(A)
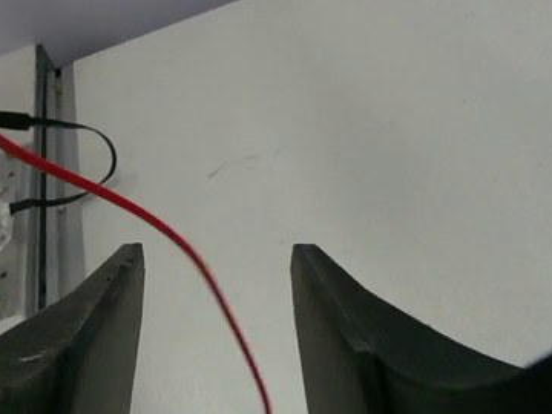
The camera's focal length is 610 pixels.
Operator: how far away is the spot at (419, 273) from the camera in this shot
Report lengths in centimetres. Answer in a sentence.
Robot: It's about 39.1 centimetres away.
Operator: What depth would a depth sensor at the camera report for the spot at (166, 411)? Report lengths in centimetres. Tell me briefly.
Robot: Maybe 36.4 centimetres.
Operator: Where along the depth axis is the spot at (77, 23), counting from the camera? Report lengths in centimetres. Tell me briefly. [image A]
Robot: 68.2 centimetres, roughly.
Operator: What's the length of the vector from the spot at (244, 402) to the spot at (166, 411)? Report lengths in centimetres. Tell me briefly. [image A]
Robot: About 4.8 centimetres apart.
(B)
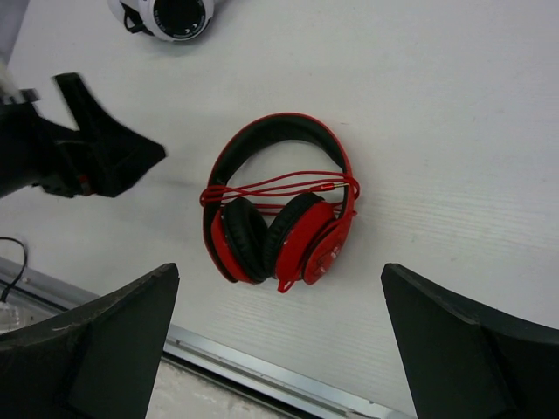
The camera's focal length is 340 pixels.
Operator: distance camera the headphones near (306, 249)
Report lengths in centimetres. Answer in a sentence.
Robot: That's 29.6 centimetres.
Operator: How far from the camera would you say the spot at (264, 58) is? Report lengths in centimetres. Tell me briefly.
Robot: About 43.8 centimetres from the camera.
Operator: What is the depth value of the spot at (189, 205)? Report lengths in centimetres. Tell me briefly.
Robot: Depth: 43.8 centimetres.
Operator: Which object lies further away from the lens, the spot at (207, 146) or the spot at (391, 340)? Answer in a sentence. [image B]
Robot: The spot at (207, 146) is deeper.
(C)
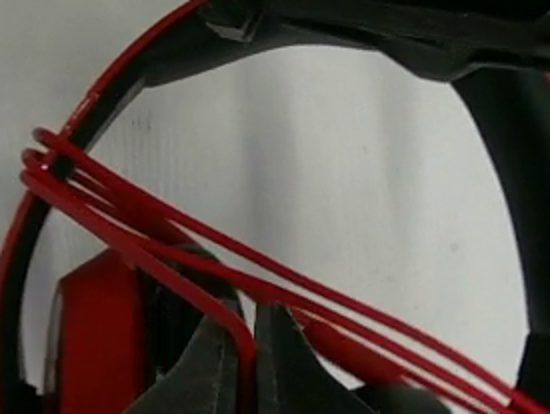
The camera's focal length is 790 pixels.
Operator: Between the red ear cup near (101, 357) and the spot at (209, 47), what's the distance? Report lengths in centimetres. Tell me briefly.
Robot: Estimated: 8.4 centimetres.
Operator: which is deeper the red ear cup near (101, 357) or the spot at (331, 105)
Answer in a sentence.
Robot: That's the spot at (331, 105).
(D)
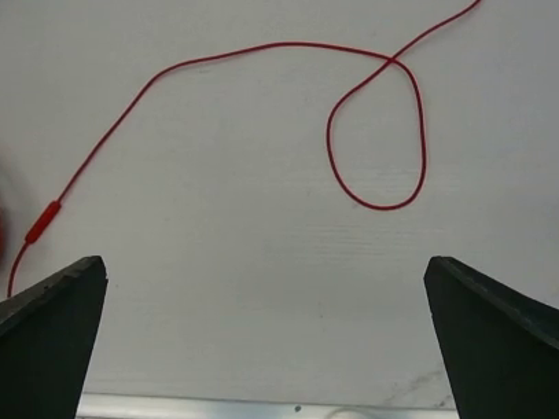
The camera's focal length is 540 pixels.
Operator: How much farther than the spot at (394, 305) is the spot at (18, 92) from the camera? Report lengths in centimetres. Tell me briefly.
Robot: Something like 9.3 centimetres.
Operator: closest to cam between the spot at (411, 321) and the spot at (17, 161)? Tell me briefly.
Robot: The spot at (411, 321), it seems.
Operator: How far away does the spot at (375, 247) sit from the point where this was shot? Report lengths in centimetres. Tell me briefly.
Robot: 41.6 centimetres.
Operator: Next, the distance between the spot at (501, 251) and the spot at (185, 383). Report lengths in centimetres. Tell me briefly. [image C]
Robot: About 33.7 centimetres apart.
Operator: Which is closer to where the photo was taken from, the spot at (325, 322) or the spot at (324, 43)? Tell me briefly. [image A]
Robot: Should be the spot at (325, 322).
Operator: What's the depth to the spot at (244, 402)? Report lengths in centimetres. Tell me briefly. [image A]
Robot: Approximately 35.9 centimetres.
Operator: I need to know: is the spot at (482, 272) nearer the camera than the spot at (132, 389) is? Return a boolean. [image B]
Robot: false
